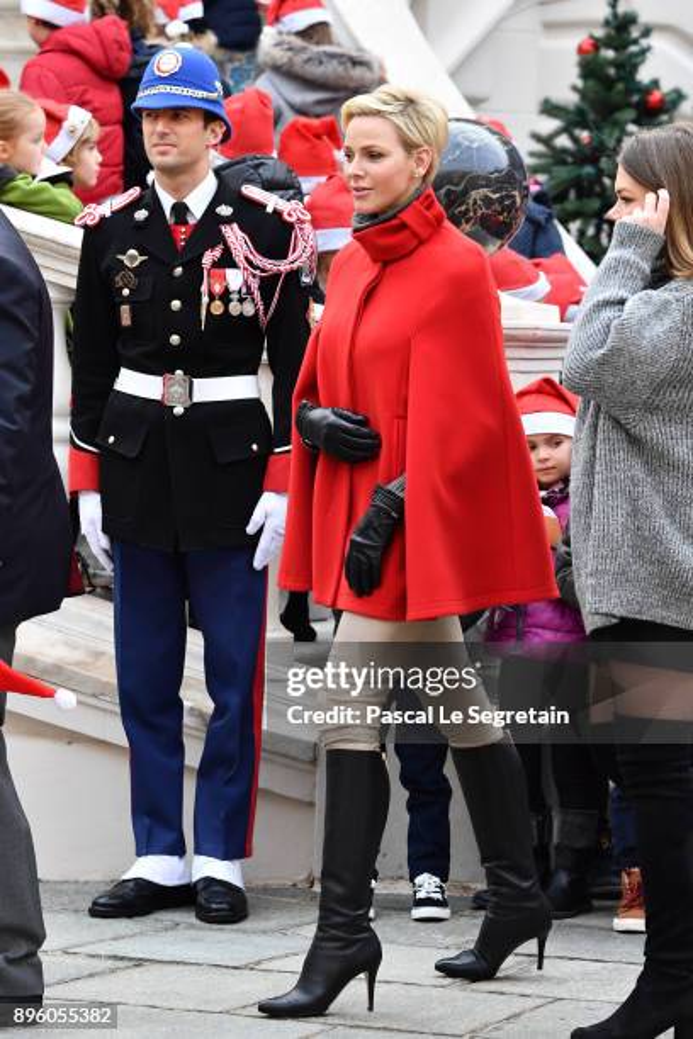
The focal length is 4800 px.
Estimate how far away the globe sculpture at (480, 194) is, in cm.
1353.9
